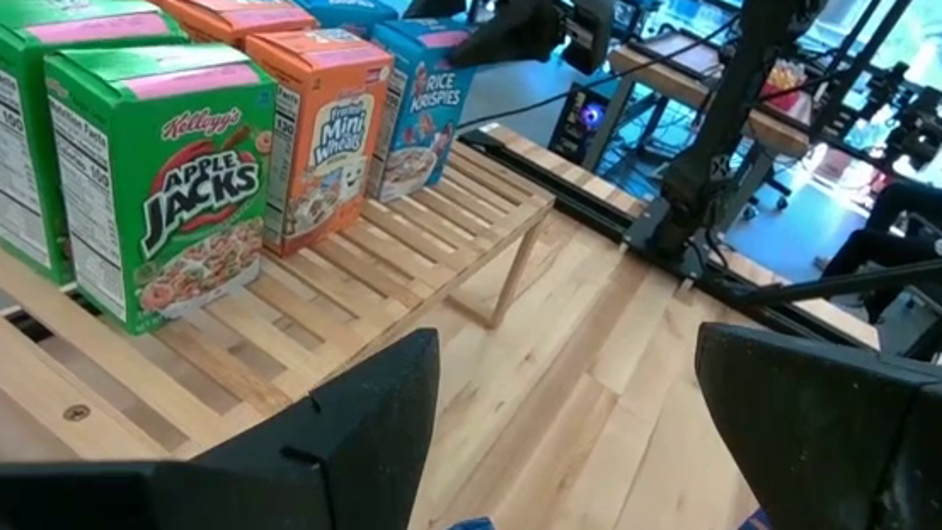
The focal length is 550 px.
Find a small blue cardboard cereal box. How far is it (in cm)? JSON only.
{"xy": [430, 87], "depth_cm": 37.8}
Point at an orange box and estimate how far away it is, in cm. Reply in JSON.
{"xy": [217, 17], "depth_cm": 27.7}
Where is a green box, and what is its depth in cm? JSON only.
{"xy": [24, 28], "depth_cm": 20.8}
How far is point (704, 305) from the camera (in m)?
0.789
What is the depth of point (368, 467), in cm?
7.0
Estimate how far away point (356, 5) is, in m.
0.366
